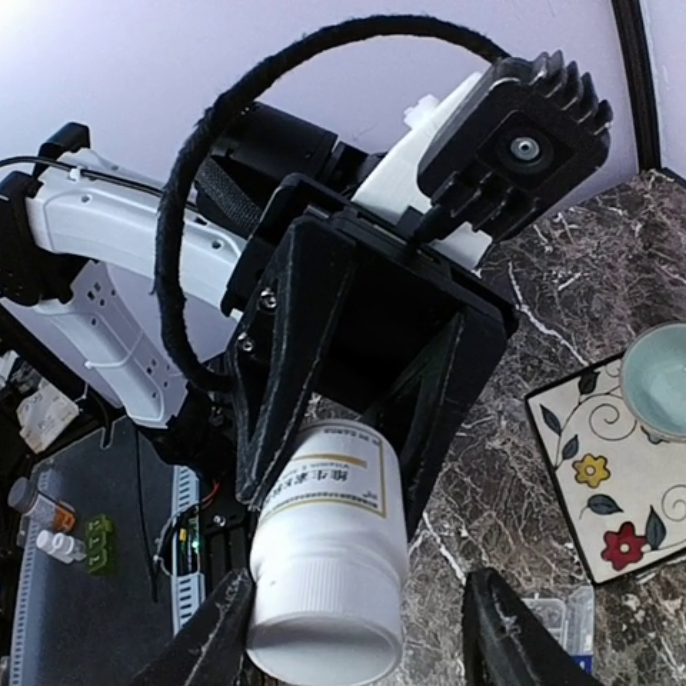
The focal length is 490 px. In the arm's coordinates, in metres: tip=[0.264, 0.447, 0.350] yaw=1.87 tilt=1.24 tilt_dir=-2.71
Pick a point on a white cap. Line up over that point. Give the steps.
White cap: at (325, 622)
Where the gripper would land: (362, 592)
Error right in the image ≈ 0.002 m
Error up in the image ≈ -0.010 m
Image right, in the arm's axes = (cos(yaw), sin(yaw)) = (cos(1.87), sin(1.87)) = (-0.295, 0.956)
Image up, in the arm's axes = (-sin(yaw), cos(yaw)) = (-0.956, -0.295)
Move = error right × image right + error up × image up = 0.002 × (-0.295, 0.956) + (-0.010) × (-0.956, -0.295) = (0.009, 0.005) m
New position = tip + move = (0.264, 0.447) + (0.009, 0.005) = (0.273, 0.452) m
Length of the move = √(0.009² + 0.005²) = 0.010 m
Lined up before moving (within 0.02 m)? 0.010 < 0.02, so yes
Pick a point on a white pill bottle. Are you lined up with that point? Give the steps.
White pill bottle: at (327, 553)
Where the gripper would land: (362, 592)
Error right in the image ≈ 0.002 m
Error up in the image ≈ 0.003 m
Image right, in the arm's axes = (cos(yaw), sin(yaw)) = (cos(1.87), sin(1.87)) = (-0.295, 0.956)
Image up, in the arm's axes = (-sin(yaw), cos(yaw)) = (-0.956, -0.295)
Move = error right × image right + error up × image up = 0.002 × (-0.295, 0.956) + 0.003 × (-0.956, -0.295) = (-0.003, 0.001) m
New position = tip + move = (0.264, 0.447) + (-0.003, 0.001) = (0.261, 0.448) m
Length of the move = √((-0.003)² + 0.001²) = 0.003 m
Lined up (within 0.02 m)? 0.003 < 0.02, so yes
